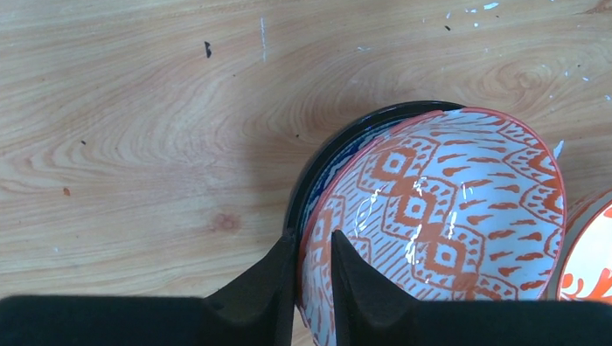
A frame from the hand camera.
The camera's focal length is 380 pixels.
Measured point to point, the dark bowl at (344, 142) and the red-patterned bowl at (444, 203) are 7.5 centimetres apart.
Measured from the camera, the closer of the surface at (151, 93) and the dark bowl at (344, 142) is the dark bowl at (344, 142).
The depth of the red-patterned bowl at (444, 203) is 18.5 centimetres.
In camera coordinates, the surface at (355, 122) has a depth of 14.8 centimetres.
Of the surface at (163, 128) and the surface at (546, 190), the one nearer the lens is the surface at (546, 190).
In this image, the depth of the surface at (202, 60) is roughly 20.4 centimetres.
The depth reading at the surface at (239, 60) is 20.6 centimetres.
